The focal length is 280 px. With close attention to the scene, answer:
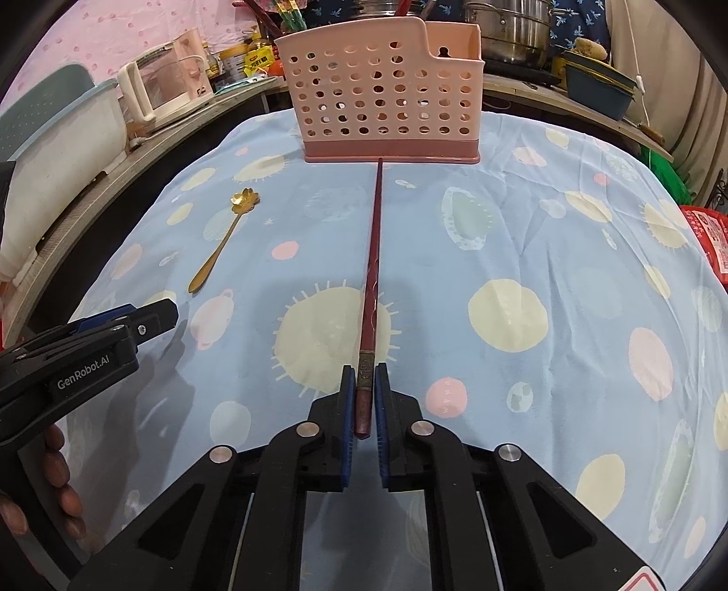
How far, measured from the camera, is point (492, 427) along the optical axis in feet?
0.347

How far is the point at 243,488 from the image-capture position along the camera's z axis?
0.201 ft

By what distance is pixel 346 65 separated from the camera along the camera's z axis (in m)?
0.177

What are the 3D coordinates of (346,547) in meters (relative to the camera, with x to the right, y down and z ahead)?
(-0.008, 0.098, 0.083)

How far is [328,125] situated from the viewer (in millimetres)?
236

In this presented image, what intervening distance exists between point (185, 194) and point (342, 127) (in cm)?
20.7

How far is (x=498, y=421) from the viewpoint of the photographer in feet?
0.350

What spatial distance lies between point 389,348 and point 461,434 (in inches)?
2.11

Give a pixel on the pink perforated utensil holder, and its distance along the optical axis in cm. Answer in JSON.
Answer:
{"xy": [380, 98], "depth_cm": 20.1}

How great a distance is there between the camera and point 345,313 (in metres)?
0.150

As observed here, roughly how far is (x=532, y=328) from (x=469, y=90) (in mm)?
205

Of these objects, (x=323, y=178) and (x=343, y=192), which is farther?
(x=323, y=178)

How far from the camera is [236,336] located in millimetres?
150

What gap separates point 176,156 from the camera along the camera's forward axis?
470mm

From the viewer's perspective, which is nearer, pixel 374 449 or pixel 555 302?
pixel 374 449

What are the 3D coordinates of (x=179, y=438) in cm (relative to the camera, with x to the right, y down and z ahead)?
(-10.0, 7.1, 11.4)

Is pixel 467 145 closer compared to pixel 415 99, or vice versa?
pixel 415 99

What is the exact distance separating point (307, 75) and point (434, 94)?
0.118 m
